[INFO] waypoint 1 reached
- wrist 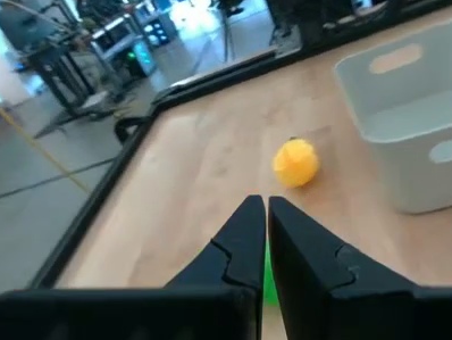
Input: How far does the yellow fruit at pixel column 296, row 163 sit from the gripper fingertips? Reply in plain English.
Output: My estimate: 0.27m.
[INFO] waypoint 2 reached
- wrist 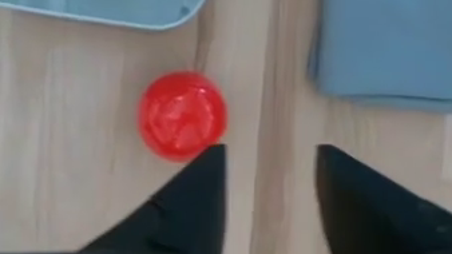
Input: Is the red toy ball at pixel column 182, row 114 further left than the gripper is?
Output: yes
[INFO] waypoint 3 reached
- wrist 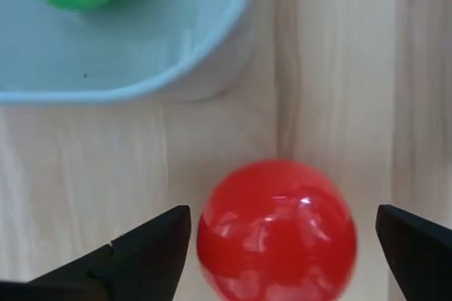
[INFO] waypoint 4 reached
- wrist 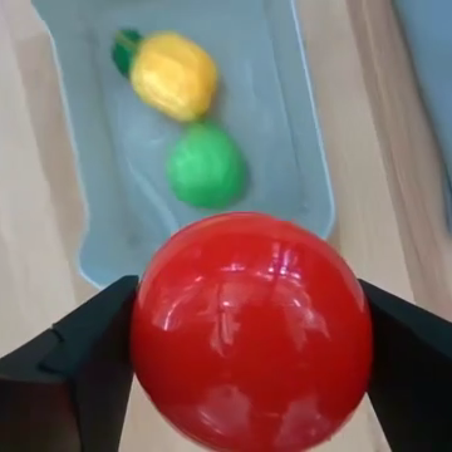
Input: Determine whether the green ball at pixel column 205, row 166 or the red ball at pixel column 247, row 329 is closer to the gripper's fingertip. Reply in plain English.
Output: Nearer: the red ball
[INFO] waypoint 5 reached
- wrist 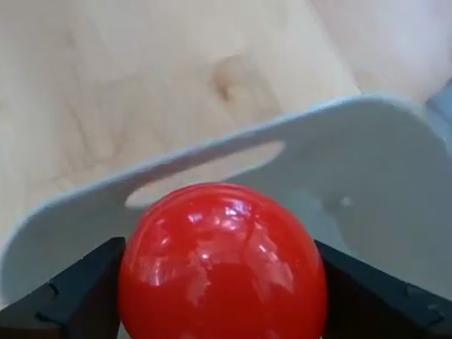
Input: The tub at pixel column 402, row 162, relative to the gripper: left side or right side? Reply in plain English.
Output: The tub at pixel column 402, row 162? right.
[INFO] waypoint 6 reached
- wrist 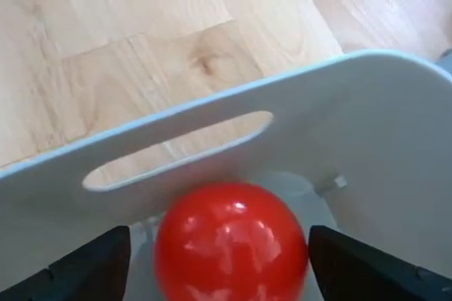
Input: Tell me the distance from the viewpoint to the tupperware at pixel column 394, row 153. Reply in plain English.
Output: Roughly 0.11m from the viewpoint.
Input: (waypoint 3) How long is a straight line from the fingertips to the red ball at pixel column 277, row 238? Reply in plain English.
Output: approx 0.02m
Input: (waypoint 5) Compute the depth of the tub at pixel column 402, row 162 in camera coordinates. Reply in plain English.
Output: 0.12m.
